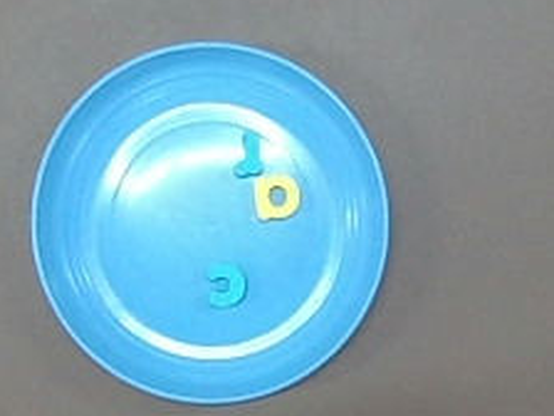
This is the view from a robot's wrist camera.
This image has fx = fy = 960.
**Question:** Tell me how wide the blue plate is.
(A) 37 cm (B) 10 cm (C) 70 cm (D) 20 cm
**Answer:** D

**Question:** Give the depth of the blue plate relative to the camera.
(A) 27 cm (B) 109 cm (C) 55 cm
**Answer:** C

